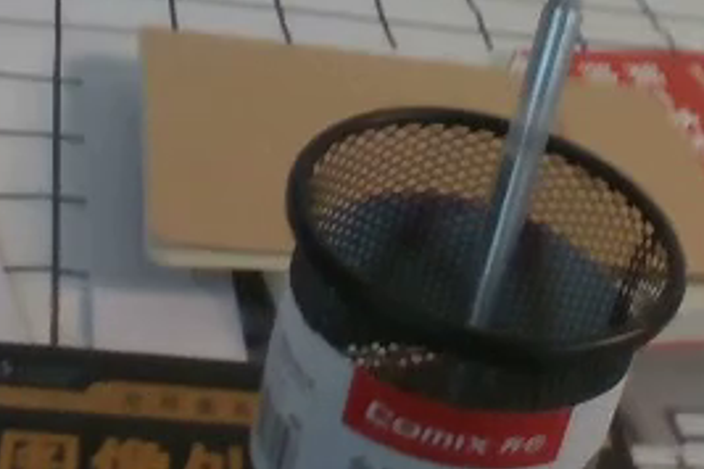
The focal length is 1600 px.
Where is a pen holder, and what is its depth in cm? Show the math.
Location: (425, 446)
Endpoints: (269, 357), (613, 412)
Apparent size = √((613 - 269)² + (412 - 357)²) = 348 px
Actual size ≈ 7.7 cm
Distance from the camera = focal length × actual size / apparent size = 1600 × 7.7 / 348 = 35.4 cm
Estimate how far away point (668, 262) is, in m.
0.358
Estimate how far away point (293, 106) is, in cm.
58.2
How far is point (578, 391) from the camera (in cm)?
33.4
